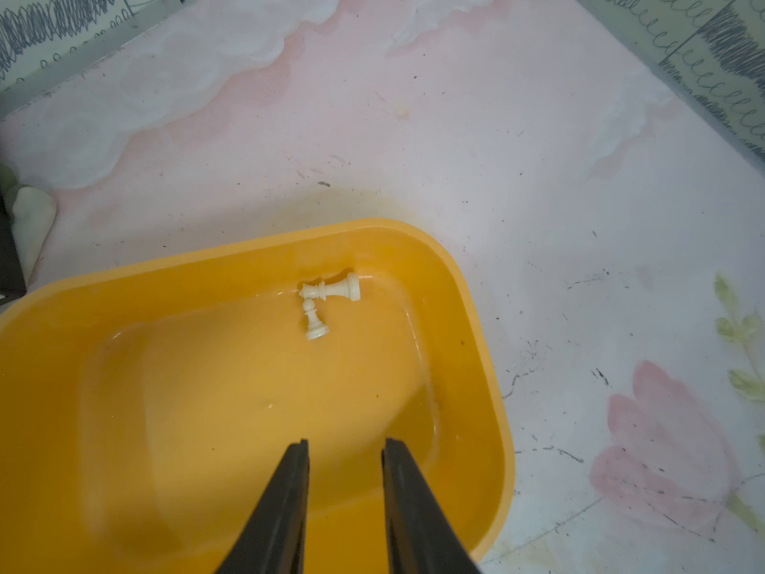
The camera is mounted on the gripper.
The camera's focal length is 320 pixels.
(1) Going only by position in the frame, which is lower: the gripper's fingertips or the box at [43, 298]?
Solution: In the frame, the gripper's fingertips appear lower than the box at [43, 298].
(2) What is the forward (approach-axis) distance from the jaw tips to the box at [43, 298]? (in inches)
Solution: Around 3 inches forward.
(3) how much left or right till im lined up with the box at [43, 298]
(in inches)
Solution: 6 inches left to line up with the box at [43, 298].
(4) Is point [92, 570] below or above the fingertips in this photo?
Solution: In the photo, point [92, 570] is below the fingertips.
